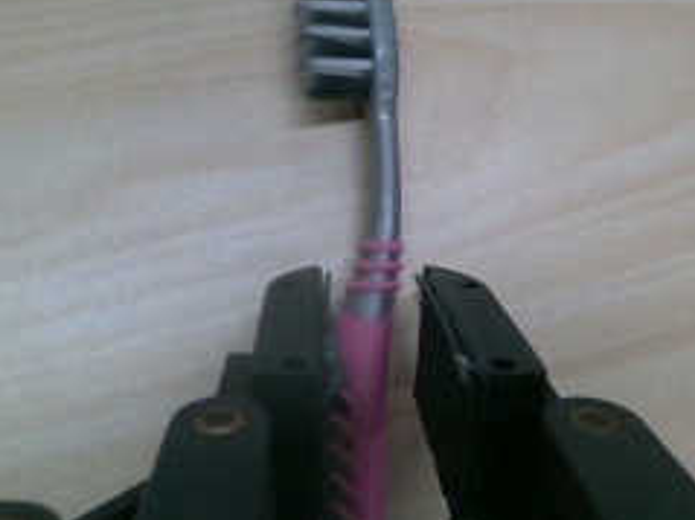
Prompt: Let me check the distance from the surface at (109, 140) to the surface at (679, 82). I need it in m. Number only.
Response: 0.117

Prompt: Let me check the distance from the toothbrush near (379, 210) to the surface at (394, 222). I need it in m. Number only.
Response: 0.004

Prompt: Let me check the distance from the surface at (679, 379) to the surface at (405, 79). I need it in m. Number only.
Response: 0.080

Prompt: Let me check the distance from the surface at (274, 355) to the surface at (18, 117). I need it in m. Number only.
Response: 0.074

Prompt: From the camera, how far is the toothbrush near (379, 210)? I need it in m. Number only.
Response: 0.118

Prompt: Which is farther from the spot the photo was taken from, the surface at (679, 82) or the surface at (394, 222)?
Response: surface at (679, 82)

